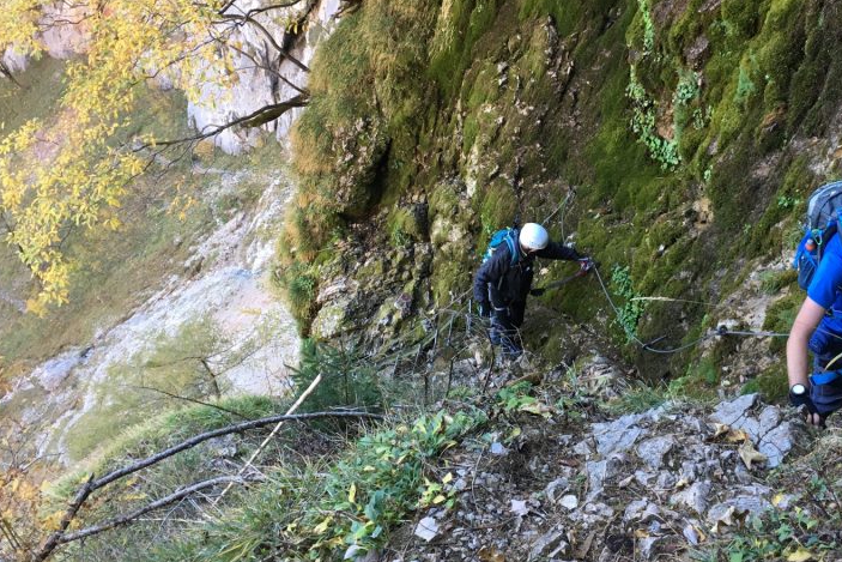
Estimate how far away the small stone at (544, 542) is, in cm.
356.1
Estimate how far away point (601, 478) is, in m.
3.875
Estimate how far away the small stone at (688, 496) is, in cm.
353.7
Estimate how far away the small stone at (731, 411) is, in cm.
419.7
